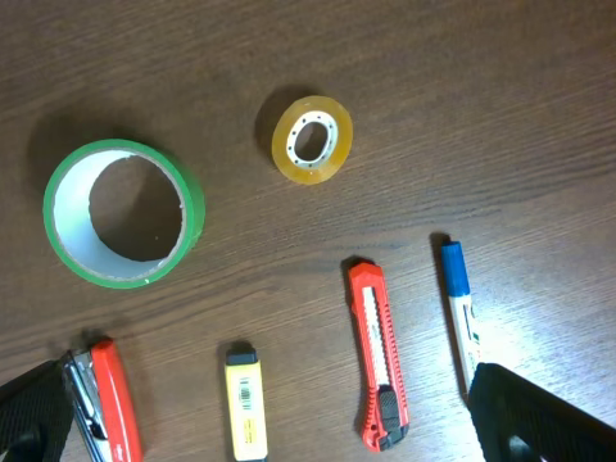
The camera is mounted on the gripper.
need distance pixel 181,171 to pixel 86,249
Give it in centimeters.
8.1

In this picture, how far from the camera is pixel 105,339? Give it in centimeters.
29.7

If you stretched a string from pixel 516,125 straight to pixel 498,284, how long would it be? Give it in centimeters.
11.6

